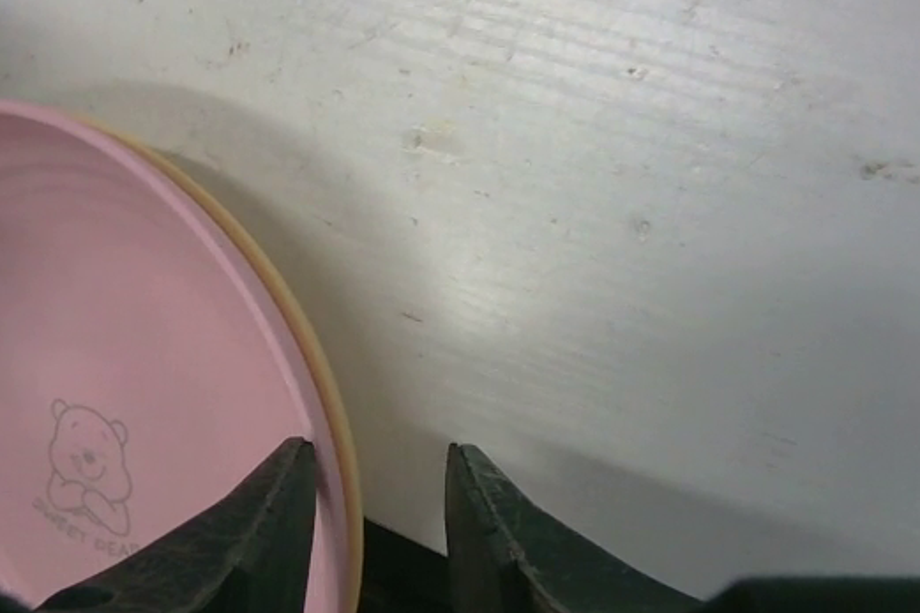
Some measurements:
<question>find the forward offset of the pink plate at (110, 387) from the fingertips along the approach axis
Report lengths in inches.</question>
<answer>2.0 inches</answer>
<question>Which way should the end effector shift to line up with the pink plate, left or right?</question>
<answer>left</answer>
